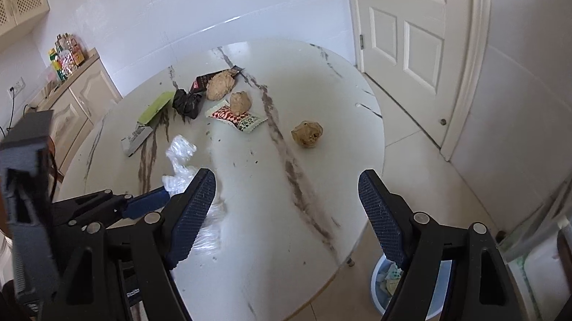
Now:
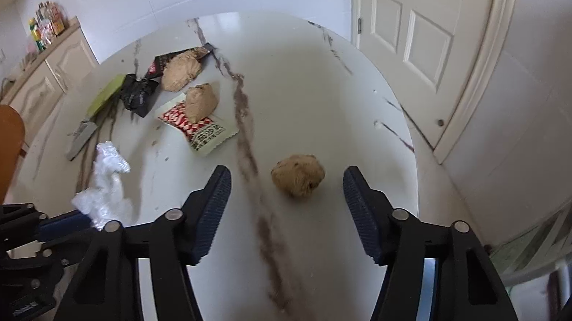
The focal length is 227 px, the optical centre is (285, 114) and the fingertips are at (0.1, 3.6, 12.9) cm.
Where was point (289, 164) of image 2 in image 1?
[301, 124]
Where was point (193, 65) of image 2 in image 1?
[230, 80]
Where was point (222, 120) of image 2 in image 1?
[256, 113]
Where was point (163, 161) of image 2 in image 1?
[217, 142]
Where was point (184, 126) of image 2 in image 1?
[230, 118]
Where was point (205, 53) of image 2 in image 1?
[235, 72]
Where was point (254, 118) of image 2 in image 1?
[277, 110]
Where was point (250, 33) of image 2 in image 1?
[266, 56]
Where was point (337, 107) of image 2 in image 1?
[331, 98]
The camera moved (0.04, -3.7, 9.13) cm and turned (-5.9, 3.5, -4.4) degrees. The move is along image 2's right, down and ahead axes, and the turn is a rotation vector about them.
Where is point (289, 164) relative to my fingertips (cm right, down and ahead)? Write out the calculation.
Match in image 1: (301, 124)
Lens distortion: small
With the camera's turn undone = (301, 124) rotated by (5.9, -3.5, 4.4) degrees = (287, 101)
Disparity in y = 101 − 164 = -63 px
Pixels from centre = 101 − 114 = -13 px
Depth = (focal length × move down − pixels from centre × move ahead) / disparity = (227 × (-3.7) − (-13) × 9.13) / (-63) = (-839.9 − (-118.69)) / (-63) = -721.21 / (-63) = 11.4 cm
Right of the camera = (x − centre x) × depth / focal length = (289 − 285) × 11.4 / 227 = 0.2 cm
Down from the camera = (y − centre y) × depth / focal length = (164 − 114) × 11.4 / 227 = 2.5 cm
From the fingertips = (right, down, depth) − fingertips = (0.2, 2.5, 11.4) − (0.1, 3.6, 12.9) = (0.1, -1.1, -1.5) cm
Would the fingertips close on that exact spot? maybe
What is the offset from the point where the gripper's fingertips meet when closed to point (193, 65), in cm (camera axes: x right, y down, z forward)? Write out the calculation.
Match in image 1: (230, 80)
Lens distortion: too large to triangulate
Depth by eye ≈ 21.7 cm
Right of the camera ≈ -9.5 cm
Down from the camera ≈ -5.1 cm
From the fingertips = (right, down, depth) − fingertips = (-9.5, -5.1, 21.7) − (0.1, 3.6, 12.9) = (-9.6, -8.7, 8.8) cm
Would the fingertips close on that exact spot? no
